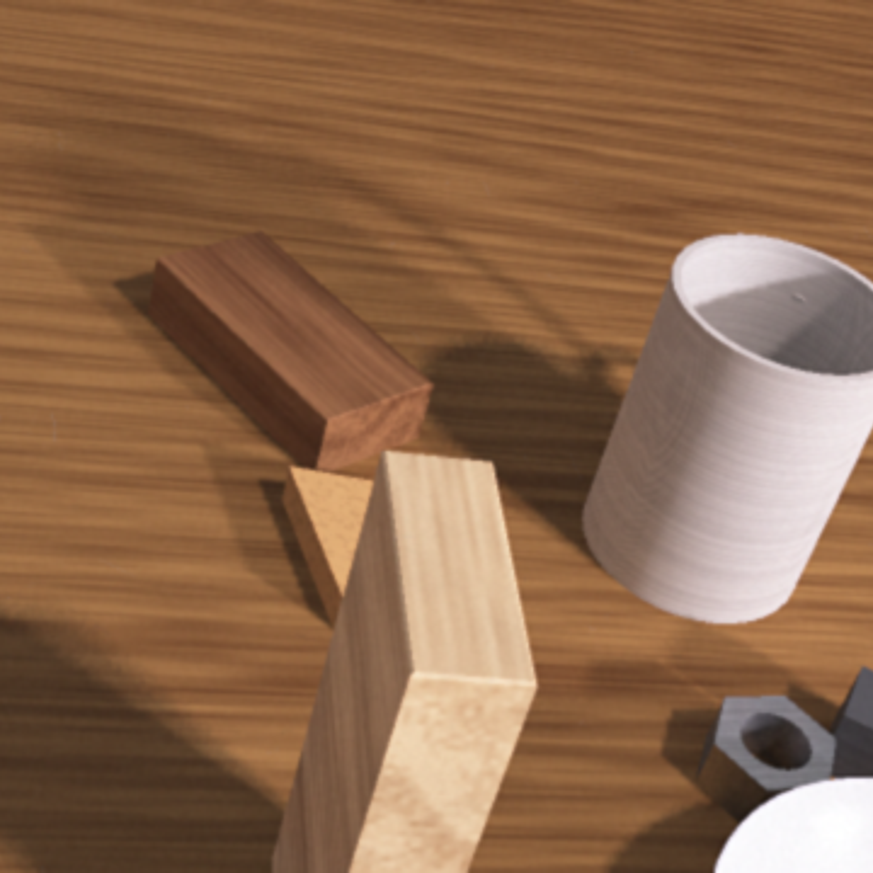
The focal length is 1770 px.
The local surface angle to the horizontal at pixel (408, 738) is 90°.
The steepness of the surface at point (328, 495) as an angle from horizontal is 16°.
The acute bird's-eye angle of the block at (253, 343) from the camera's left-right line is 49°.
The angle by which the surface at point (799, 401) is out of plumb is 0°.
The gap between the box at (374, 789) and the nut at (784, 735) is 12.1 cm.
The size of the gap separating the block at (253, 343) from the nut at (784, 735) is 16.7 cm.
